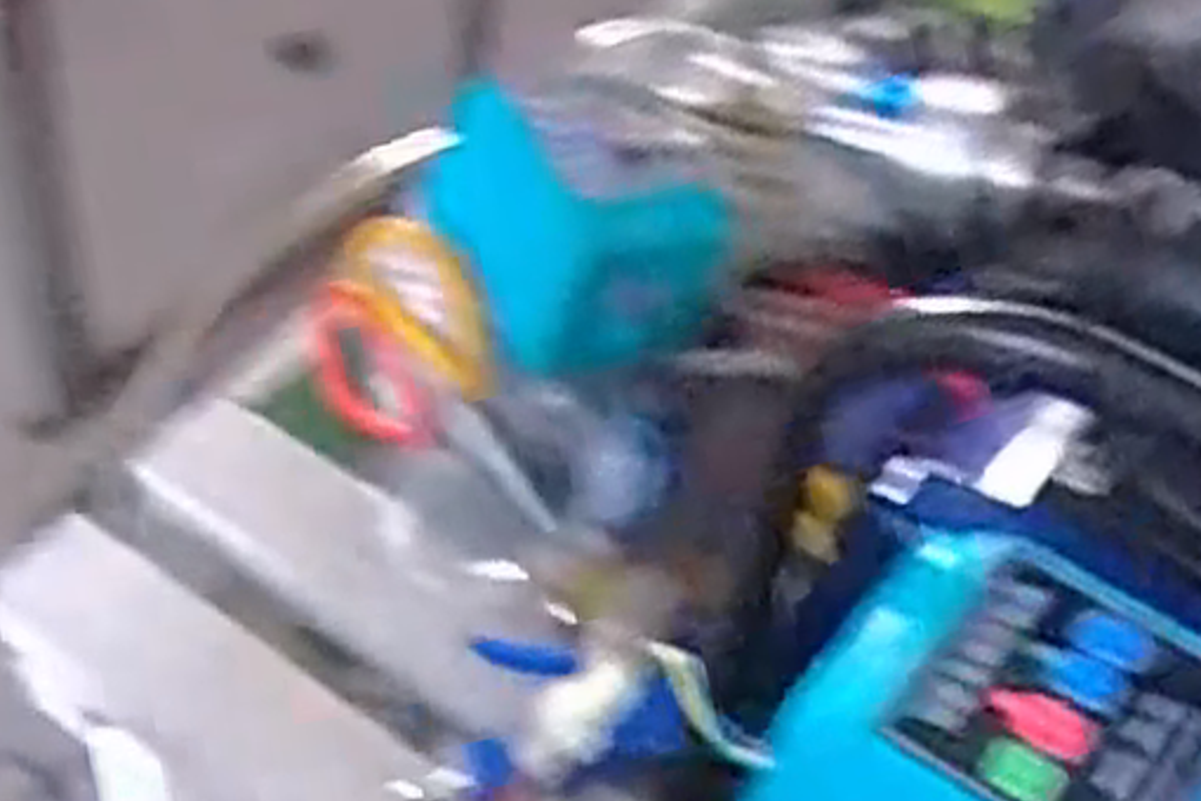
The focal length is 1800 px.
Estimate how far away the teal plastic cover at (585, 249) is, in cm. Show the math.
Edge pixels: (416, 184), (698, 326)
Real size: about 15.0 cm
Size in pixels = sqrt((698 - 416)^2 + (326 - 184)^2) = 316 px
Distance from the camera = focal length * real size / size in pixels = 1800 * 15.0 / 316 = 85.4 cm
